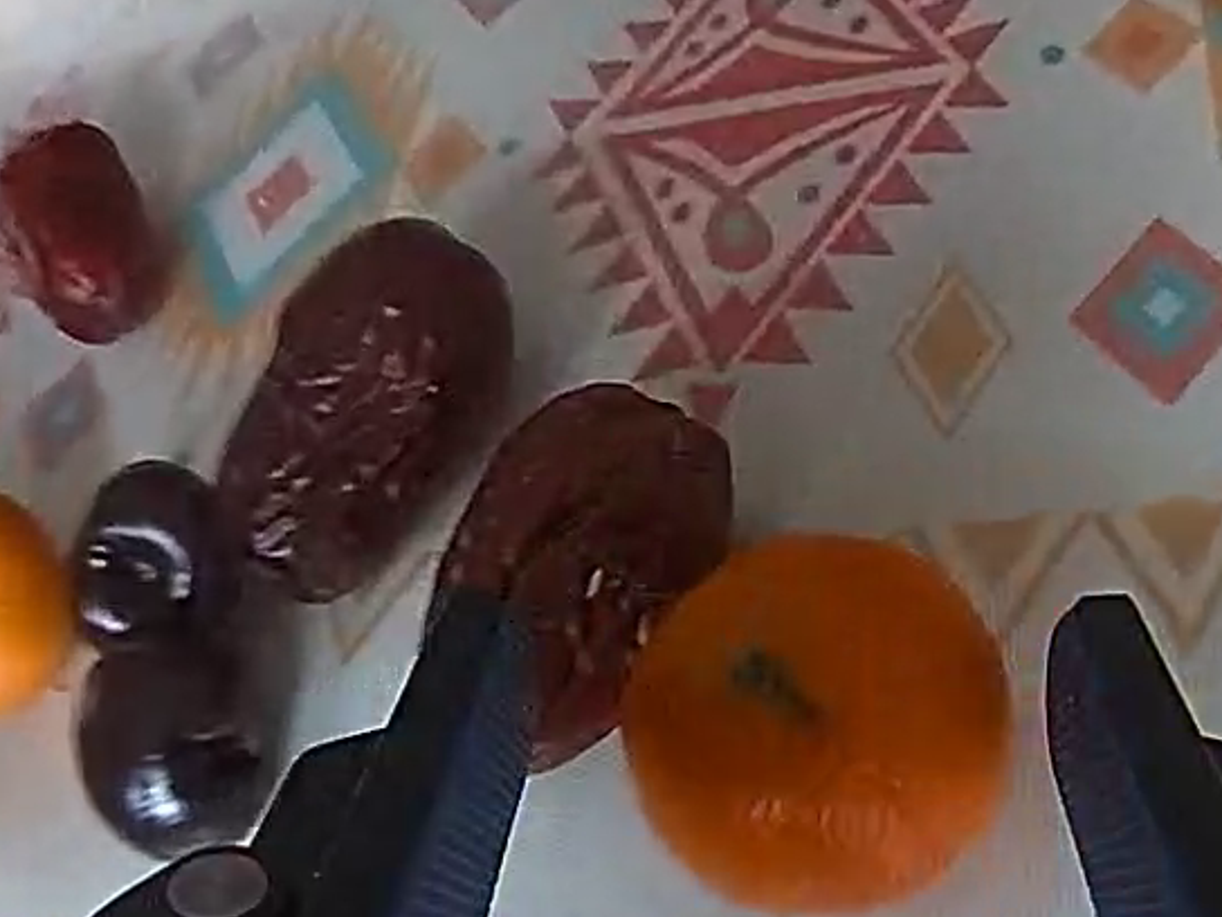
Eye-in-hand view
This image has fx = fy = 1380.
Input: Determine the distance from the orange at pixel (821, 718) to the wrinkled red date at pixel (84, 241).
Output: 0.166 m
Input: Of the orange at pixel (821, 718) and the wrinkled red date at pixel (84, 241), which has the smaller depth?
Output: the orange
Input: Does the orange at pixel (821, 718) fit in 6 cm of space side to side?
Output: yes
